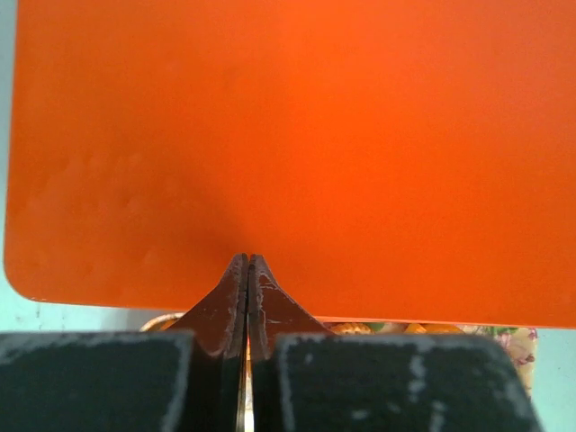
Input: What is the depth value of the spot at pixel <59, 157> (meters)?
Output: It's roughly 0.142 meters from the lens.
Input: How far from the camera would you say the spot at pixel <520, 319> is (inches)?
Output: Its depth is about 7.1 inches.
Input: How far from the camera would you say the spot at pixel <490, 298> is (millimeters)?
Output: Somewhere near 175 millimeters.
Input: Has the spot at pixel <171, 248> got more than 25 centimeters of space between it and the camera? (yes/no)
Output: No.
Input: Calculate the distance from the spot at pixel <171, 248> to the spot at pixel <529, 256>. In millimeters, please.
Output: Around 153 millimeters, point to point.
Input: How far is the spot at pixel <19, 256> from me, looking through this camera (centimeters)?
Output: Estimated at 13.8 centimeters.
